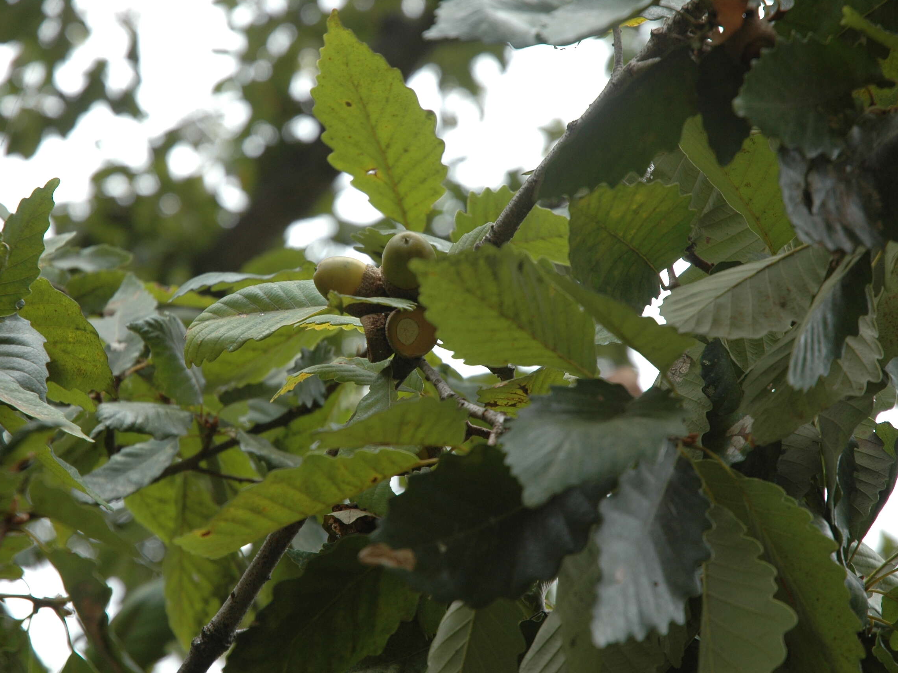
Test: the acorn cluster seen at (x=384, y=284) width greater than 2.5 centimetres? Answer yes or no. yes
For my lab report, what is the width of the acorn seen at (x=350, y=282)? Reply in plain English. It measures about 2 centimetres.
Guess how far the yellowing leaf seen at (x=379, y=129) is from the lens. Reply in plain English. It's about 52 centimetres away.
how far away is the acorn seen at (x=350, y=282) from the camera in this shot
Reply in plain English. Somewhere near 50 centimetres.
